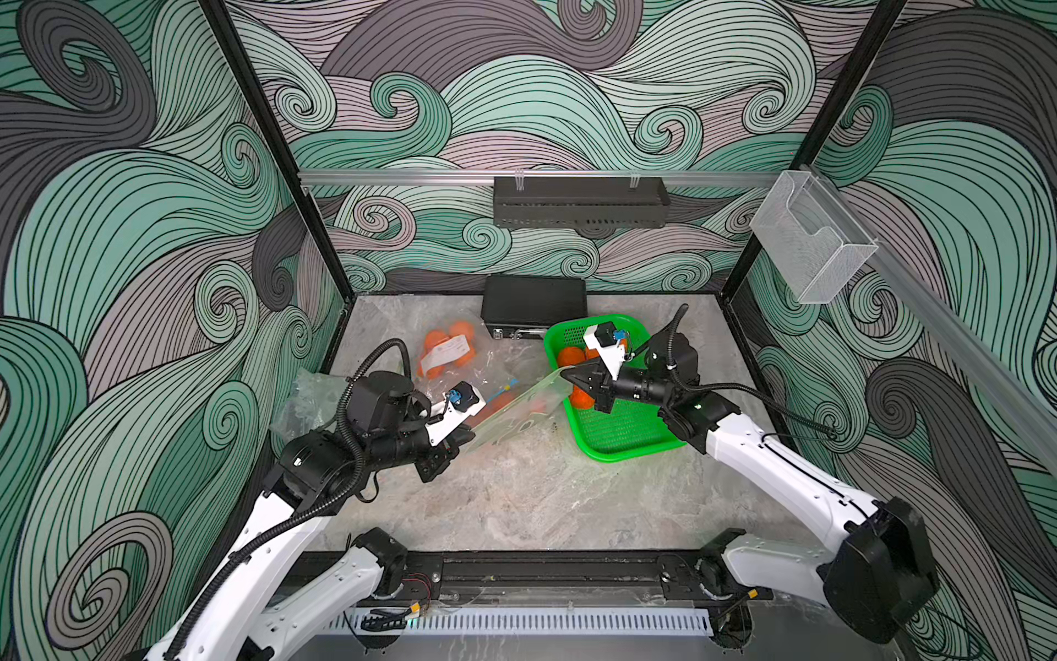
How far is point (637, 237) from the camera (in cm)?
113.1
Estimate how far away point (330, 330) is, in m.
1.179
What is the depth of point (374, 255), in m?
1.171
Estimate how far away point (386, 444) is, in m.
0.506
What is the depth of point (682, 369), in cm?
57.0
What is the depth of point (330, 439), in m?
0.479
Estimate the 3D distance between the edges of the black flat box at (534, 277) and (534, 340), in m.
0.213
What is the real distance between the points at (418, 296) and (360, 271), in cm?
18.9
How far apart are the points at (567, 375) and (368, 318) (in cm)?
70.7
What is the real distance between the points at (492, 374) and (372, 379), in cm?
45.7
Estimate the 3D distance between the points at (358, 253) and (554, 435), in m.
0.758
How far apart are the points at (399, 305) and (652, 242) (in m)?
0.771
